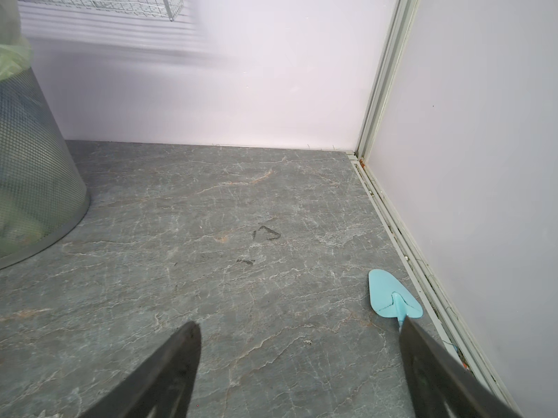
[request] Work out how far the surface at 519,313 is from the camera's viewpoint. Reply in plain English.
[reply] I'd estimate 11.0 inches.
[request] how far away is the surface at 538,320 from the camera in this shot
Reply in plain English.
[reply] Approximately 10.1 inches.
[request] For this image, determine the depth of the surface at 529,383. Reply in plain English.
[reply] It's about 10.7 inches away.
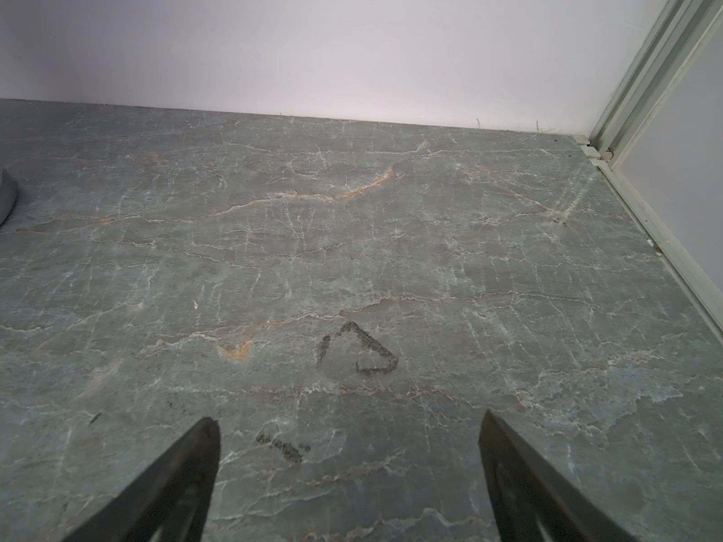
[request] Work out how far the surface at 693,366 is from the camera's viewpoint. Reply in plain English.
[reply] I'd estimate 7.7 inches.
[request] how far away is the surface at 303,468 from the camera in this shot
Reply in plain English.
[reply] Approximately 6.0 inches.
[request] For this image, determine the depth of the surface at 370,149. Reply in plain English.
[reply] It's about 13.4 inches away.
